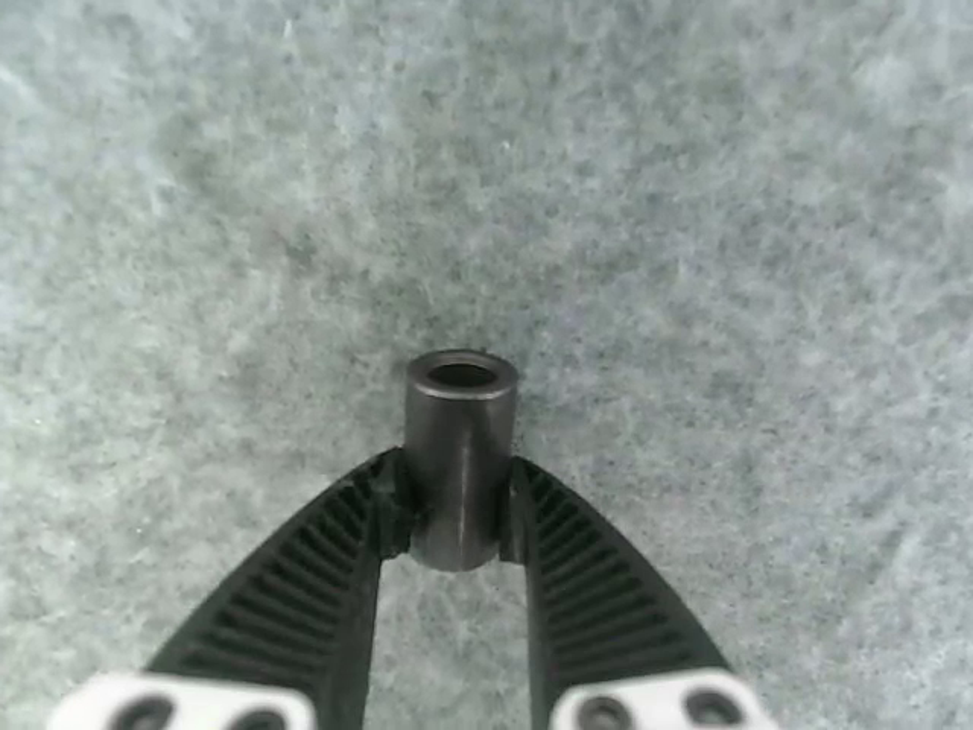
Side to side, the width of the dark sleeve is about 17 mm.
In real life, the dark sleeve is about 41 mm long.
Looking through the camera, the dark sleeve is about 111 mm away.
